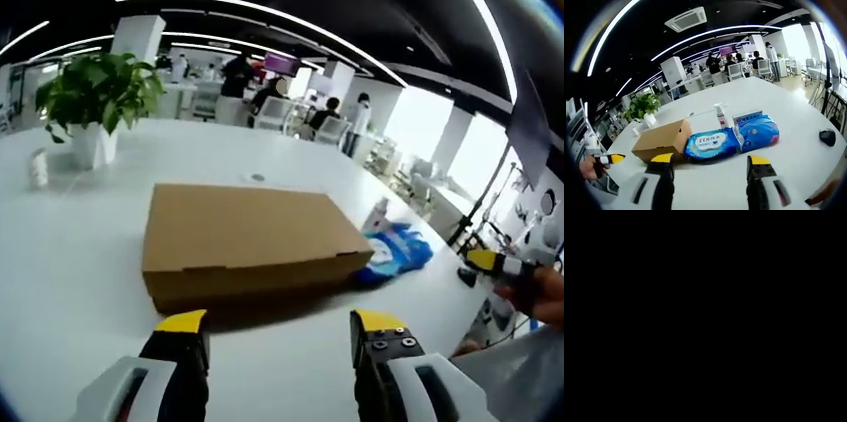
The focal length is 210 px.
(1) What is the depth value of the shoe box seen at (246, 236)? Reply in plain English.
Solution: From the look of it, the shoe box seen at (246, 236) is 23.0 cm from the camera.
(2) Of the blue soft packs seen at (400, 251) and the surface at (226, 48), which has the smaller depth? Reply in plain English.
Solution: Of the two, the blue soft packs seen at (400, 251) and the surface at (226, 48), the one nearest the camera is the blue soft packs seen at (400, 251).
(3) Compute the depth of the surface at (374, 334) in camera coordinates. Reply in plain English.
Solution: Seen from the camera, the surface at (374, 334) lies at a depth of 7.6 cm.
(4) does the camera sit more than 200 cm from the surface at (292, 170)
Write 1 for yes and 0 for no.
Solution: 0
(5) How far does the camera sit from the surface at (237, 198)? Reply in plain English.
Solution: The surface at (237, 198) has a depth from the camera of 28.8 cm.
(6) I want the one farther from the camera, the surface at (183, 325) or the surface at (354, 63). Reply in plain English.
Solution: Of the two, the surface at (183, 325) and the surface at (354, 63), the farther is the surface at (354, 63).
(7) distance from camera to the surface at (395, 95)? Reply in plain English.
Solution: The distance from the camera to the surface at (395, 95) is 468.1 cm.
